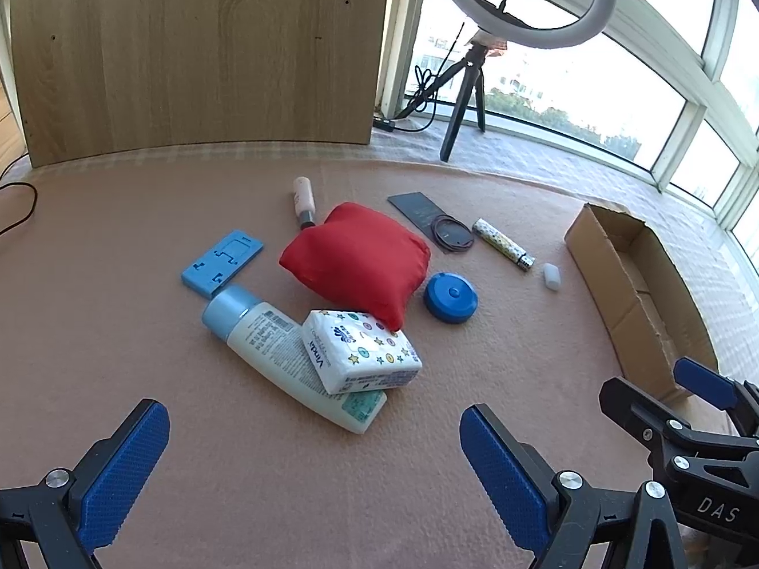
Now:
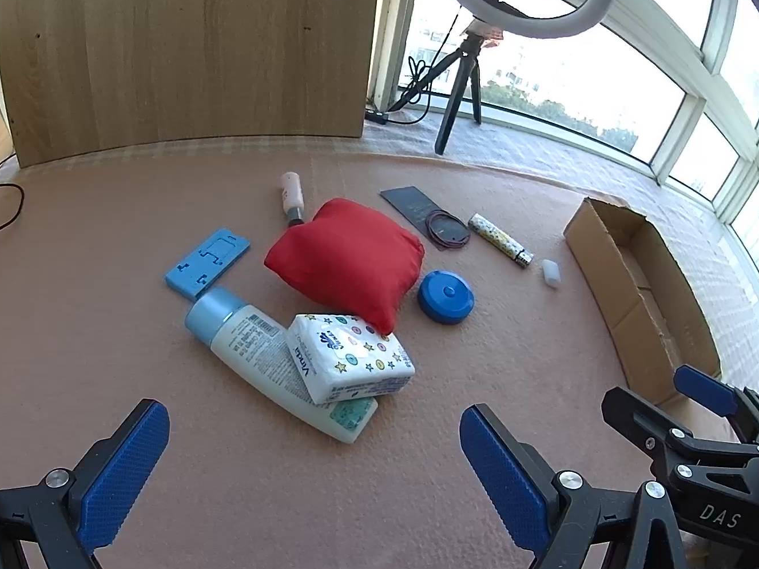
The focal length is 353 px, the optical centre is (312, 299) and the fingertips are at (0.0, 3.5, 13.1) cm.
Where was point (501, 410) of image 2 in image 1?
[504, 406]
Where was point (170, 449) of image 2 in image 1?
[182, 443]
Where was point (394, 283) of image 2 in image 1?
[402, 284]
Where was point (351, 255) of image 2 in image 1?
[362, 256]
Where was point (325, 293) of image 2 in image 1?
[337, 292]
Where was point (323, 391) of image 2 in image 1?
[337, 381]
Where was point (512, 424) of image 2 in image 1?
[513, 420]
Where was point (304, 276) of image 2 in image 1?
[316, 275]
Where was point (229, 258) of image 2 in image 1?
[243, 258]
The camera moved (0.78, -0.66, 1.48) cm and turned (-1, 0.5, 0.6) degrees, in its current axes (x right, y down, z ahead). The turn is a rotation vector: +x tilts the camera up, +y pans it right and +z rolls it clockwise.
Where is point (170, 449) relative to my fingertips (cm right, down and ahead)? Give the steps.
Match in image 1: (182, 443)
Lens distortion: too large to triangulate
Depth ≈ 22.6 cm
Right of the camera ≈ -10.3 cm
Down from the camera ≈ 11.0 cm
Offset = (right, down, depth) - fingertips = (-10.3, 11.0, 22.6) - (0.0, 3.5, 13.1) = (-10.3, 7.5, 9.5) cm
If I closed now, would that point be between the fingertips? no
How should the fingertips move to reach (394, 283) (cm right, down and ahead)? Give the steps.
Match in image 1: (402, 284)
Lens distortion: small
With the camera's turn undone = (402, 284) rotated by (1, -0.5, -0.6) degrees = (399, 277)
Disparity in y = 277 - 283 = -6 px, too small to triangulate
Depth ≈ 25.2 cm
Right of the camera ≈ 6.0 cm
Down from the camera ≈ -1.1 cm
Offset = (right, down, depth) - fingertips = (6.0, -1.1, 25.2) - (0.0, 3.5, 13.1) = (6.0, -4.6, 12.1) cm
If I closed now, would that point be between the fingertips? no
